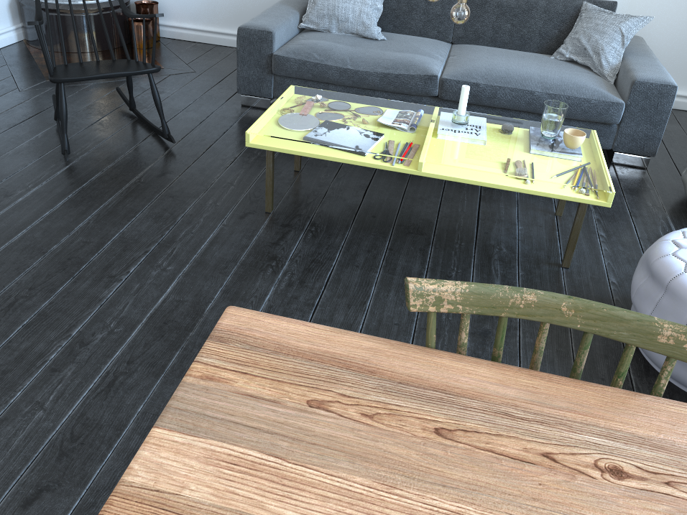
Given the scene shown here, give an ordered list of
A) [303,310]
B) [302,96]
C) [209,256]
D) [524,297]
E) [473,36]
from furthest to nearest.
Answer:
[302,96] → [473,36] → [209,256] → [303,310] → [524,297]

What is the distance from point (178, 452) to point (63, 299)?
4.97 ft

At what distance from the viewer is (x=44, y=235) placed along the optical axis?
8.11 ft

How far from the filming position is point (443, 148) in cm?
1191

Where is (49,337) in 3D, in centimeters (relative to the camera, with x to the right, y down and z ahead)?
(-92, 25, 202)

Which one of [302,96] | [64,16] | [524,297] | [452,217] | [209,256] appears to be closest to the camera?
[524,297]

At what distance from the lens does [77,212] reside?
104 inches

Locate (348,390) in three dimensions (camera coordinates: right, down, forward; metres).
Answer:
(0.01, 0.19, 0.96)

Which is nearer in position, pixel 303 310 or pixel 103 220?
pixel 303 310

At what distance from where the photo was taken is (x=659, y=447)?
0.91 m

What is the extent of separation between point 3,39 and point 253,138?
291cm

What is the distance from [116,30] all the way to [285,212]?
8.58ft

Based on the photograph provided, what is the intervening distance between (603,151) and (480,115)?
964 centimetres

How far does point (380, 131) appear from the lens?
12019 millimetres

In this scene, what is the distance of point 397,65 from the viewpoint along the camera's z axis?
3.42 meters

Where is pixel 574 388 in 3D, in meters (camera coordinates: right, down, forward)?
(0.35, 0.20, 0.99)

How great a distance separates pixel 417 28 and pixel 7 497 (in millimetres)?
3350

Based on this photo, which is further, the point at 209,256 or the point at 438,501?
the point at 209,256

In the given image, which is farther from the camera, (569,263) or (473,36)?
(473,36)

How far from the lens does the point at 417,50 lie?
363 cm

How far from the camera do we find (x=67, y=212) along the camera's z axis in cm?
262

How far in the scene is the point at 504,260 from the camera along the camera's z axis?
256 centimetres

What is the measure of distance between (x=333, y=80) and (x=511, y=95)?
3.19ft
